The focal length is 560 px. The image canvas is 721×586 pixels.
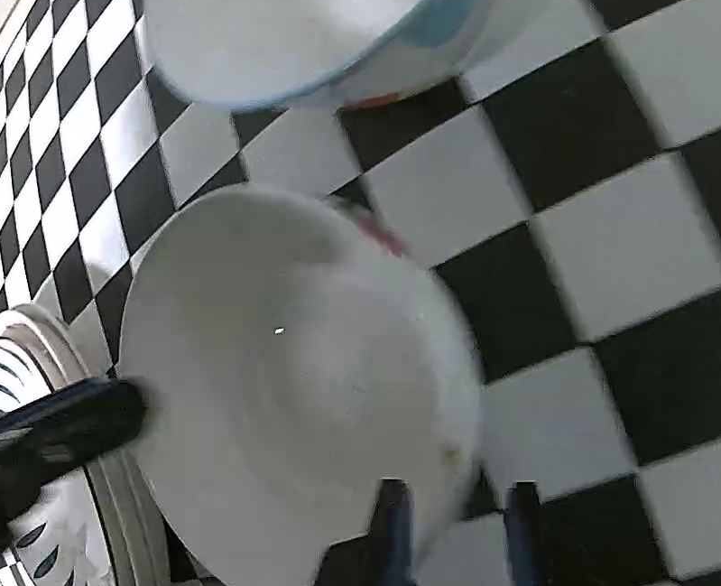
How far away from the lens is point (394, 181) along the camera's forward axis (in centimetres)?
16.9

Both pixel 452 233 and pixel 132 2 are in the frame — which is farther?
pixel 132 2

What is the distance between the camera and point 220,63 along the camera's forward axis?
0.442ft

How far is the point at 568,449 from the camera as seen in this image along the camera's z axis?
0.142 metres

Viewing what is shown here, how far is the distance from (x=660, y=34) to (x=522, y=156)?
0.053m

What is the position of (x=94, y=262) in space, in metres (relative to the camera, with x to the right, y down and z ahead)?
(-0.139, -0.019, 0.267)

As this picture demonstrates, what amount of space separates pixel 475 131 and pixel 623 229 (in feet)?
0.167

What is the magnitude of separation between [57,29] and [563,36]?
32.6 centimetres

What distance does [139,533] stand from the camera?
0.202 metres

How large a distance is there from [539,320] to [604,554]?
0.071 m

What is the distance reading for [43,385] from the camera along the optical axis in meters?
0.266

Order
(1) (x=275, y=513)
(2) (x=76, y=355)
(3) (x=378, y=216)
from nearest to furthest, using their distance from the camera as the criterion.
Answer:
(1) (x=275, y=513), (3) (x=378, y=216), (2) (x=76, y=355)

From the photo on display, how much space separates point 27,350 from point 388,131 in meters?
0.191

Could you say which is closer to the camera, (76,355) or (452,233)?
(452,233)

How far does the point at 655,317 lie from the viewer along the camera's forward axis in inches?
5.05

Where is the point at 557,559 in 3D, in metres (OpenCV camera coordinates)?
(0.031, 0.043, 0.079)

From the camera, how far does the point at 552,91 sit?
0.141 meters

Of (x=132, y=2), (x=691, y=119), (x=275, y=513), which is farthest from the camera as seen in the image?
(x=132, y=2)

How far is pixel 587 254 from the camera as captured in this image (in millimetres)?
138

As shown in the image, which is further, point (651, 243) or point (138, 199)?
point (138, 199)

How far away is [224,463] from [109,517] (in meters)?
0.092

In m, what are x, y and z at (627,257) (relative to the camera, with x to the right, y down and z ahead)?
(0.068, -0.010, 0.132)

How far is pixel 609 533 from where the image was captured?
0.443 feet
